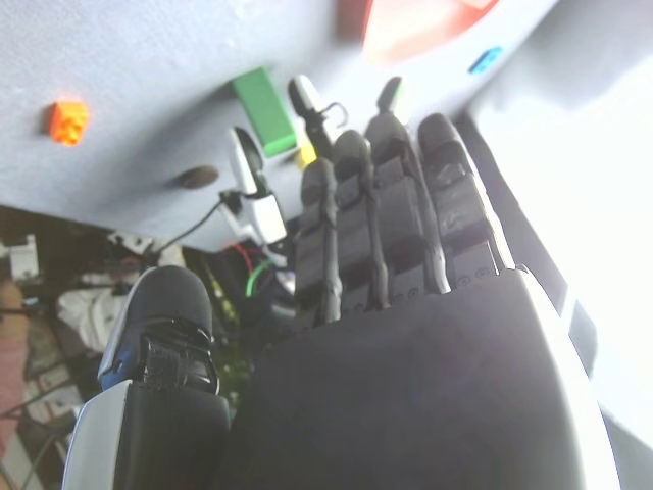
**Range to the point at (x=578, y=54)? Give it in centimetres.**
41.0 cm

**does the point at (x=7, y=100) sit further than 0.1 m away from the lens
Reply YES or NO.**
YES

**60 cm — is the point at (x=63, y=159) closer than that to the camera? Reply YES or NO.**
YES

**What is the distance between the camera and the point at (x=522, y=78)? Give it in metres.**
0.483 m

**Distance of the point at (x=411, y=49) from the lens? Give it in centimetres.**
30.1 cm

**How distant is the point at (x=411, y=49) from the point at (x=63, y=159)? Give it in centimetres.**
30.6 cm

